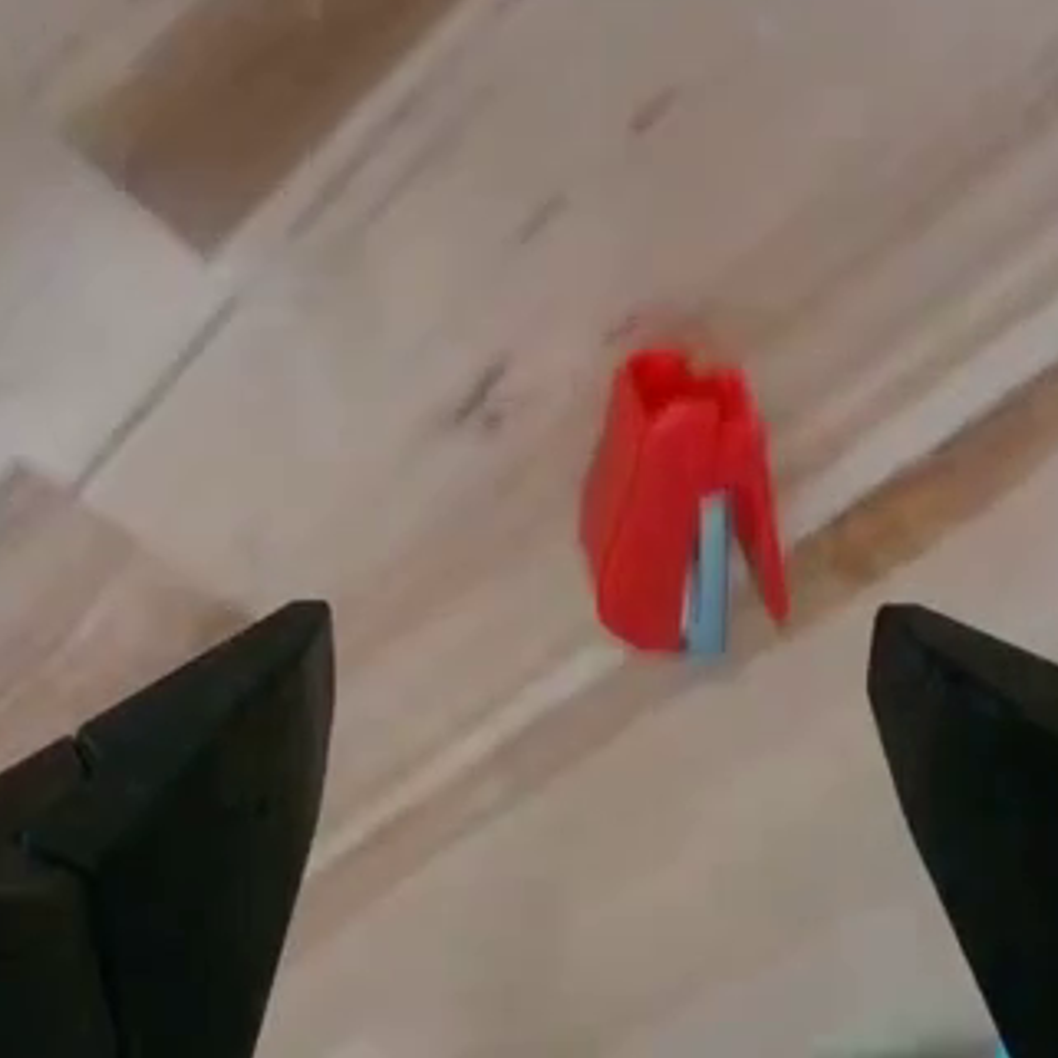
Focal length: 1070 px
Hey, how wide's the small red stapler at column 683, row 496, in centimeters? 2.6 centimeters
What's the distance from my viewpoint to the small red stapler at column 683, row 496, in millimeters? 133 millimeters
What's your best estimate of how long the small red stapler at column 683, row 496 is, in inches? 1.7 inches
